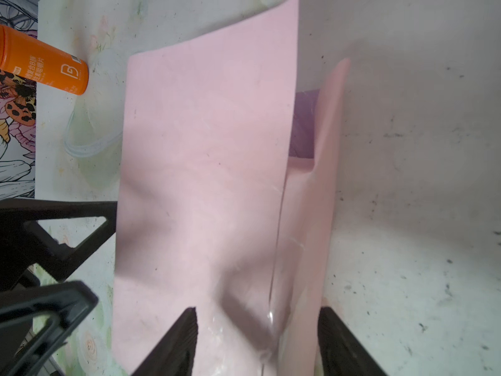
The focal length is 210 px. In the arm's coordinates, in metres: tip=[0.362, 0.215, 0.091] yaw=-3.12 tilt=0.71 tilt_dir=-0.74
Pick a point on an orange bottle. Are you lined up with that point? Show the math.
Orange bottle: pixel (29, 62)
Going straight down, the gripper lands at: (255, 319)
Offset right in the image: about -0.363 m
Offset up in the image: about 0.228 m
Image right, in the arm's axes = (cos(yaw), sin(yaw)) = (cos(-3.12), sin(-3.12)) = (-1.000, -0.022)
Image up, in the arm's axes = (-sin(yaw), cos(yaw)) = (0.022, -1.000)
Move = offset right * image right + offset up * image up = -0.363 * (-1.000, -0.022) + 0.228 * (0.022, -1.000) = (0.368, -0.220) m
New position = tip + move = (0.362, 0.215) + (0.368, -0.220) = (0.730, -0.005) m
Distance to move = sqrt(0.368^2 + (-0.220)^2) = 0.429 m
Lined up (within 0.02 m)? 0.429 >= 0.02, so no
